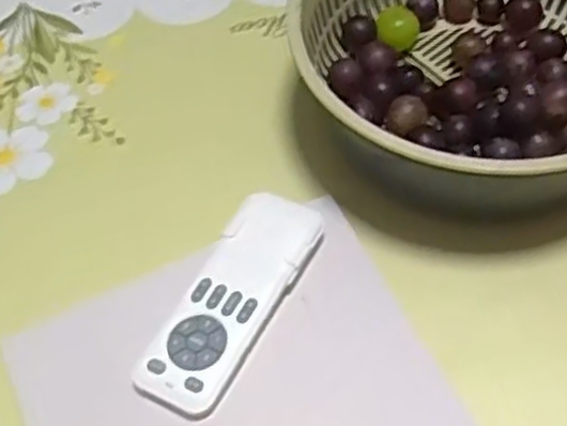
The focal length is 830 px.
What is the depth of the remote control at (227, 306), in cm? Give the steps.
Opposite edges: (293, 202), (163, 405)
Actual span across the view: about 12.6 cm
Span in the image = sqrt((293 - 163)^2 + (405 - 202)^2) = 241 px
Distance from the camera = focal length * actual span / span in the image = 830 * 12.6 / 241 = 43.4 cm
